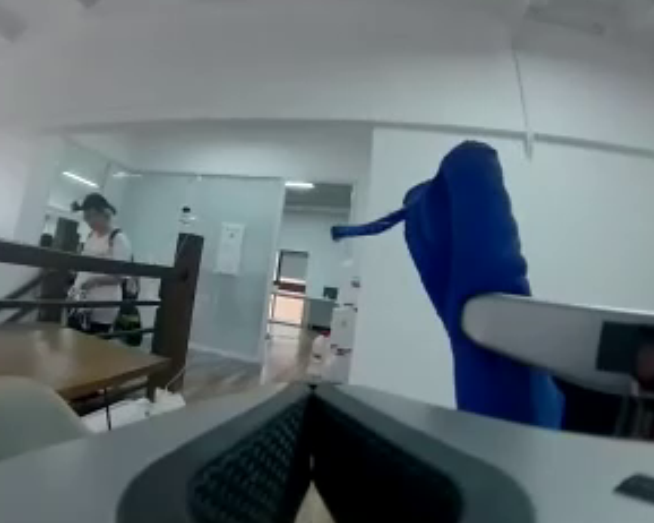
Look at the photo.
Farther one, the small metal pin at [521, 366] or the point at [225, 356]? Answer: not visible
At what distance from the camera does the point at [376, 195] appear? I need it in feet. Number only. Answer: 7.0
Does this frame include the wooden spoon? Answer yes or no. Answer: no
